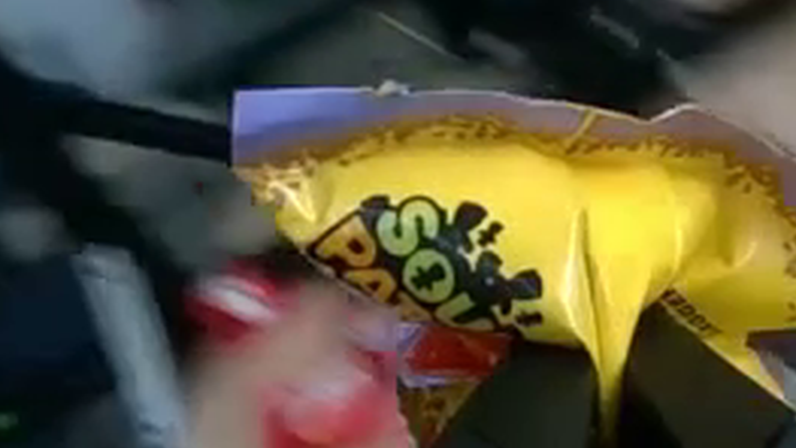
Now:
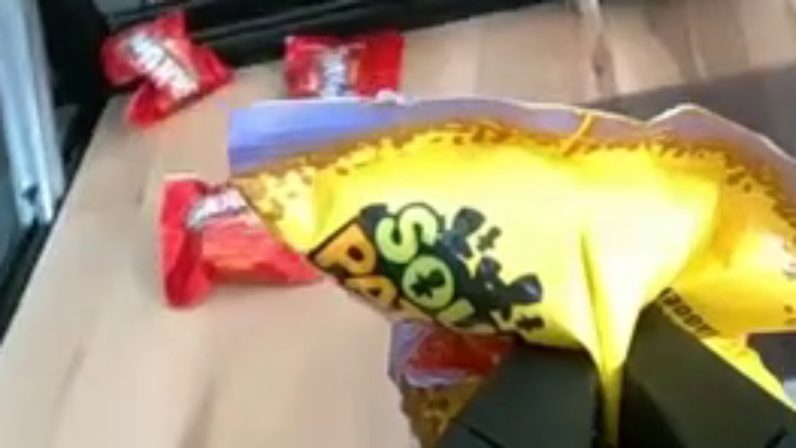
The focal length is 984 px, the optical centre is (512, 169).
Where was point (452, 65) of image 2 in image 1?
hidden
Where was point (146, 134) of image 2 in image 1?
[243, 361]
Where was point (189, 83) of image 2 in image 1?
[268, 312]
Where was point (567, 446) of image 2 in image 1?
on the gripper
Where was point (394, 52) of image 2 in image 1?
hidden
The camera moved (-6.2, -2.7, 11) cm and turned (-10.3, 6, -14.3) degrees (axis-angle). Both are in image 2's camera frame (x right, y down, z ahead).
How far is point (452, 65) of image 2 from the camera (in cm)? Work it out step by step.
Same point in image 1: hidden, so can't triangulate
Depth by eye: about 55.6 cm
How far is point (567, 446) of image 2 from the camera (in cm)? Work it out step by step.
Same point in image 1: it moves with the camera, so can't triangulate
Depth by eye: about 7.0 cm
